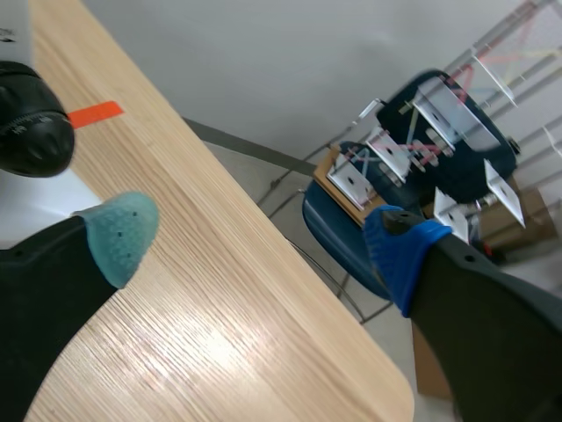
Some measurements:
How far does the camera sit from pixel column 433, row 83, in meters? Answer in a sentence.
Measured from the camera, pixel column 433, row 83 is 0.868 m away.
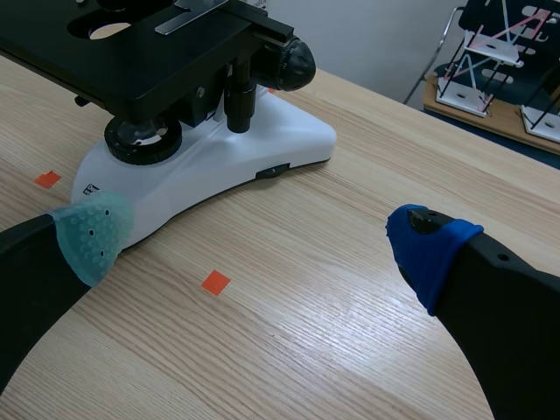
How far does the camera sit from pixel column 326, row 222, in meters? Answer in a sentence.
Measured from the camera, pixel column 326, row 222 is 0.377 m away.
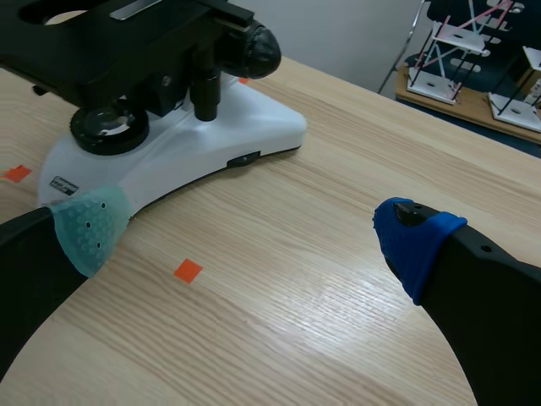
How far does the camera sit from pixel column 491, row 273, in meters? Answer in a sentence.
Measured from the camera, pixel column 491, row 273 is 0.073 m away.
